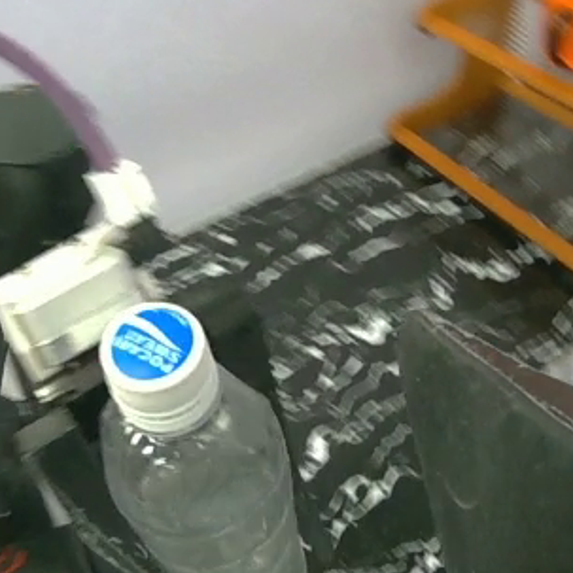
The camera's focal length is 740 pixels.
Q: is a 40 mm opening between the fingers wide enough for the cap @ 159,365?
A. Yes
B. No
A: A
Q: With the gripper camera fixed, should the bottle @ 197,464 be shifted right or left to centre it horizontally?
A. left
B. right
A: B
Q: In the camera's frame, what displacement brings the bottle @ 197,464 to where the cap @ 159,365 is? Give left/right, up/down and forward/back.
A. left 10 mm; up 34 mm; back 22 mm
B. left 10 mm; down 34 mm; back 22 mm
A: A
